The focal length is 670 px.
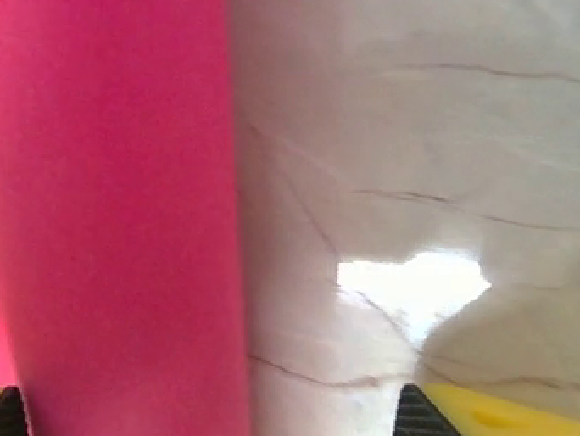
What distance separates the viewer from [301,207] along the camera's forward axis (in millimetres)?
95

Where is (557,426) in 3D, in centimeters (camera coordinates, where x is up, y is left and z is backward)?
(-2.3, -2.9, -8.1)

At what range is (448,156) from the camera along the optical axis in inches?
3.28

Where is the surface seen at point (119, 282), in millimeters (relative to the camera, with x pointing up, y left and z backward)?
(-8, 22, -85)

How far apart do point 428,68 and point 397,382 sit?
0.046 metres

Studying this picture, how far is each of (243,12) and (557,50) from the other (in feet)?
0.123

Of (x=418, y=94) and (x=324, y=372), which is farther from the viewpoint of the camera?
(x=324, y=372)

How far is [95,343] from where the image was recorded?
89 millimetres

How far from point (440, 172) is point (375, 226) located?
12mm

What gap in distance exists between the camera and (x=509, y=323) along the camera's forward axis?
90mm

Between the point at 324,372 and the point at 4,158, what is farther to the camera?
the point at 324,372

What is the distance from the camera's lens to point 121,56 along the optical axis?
7.3 cm

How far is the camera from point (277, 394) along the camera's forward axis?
112mm

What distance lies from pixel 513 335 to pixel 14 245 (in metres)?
0.066

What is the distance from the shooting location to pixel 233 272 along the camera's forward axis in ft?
0.318

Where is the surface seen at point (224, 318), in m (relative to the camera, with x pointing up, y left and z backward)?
(-0.014, 0.010, -0.097)

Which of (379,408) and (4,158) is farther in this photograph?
(379,408)

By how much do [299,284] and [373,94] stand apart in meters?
0.032

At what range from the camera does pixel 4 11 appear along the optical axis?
71 mm

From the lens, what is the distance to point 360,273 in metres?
0.096

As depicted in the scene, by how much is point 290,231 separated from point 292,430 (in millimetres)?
37
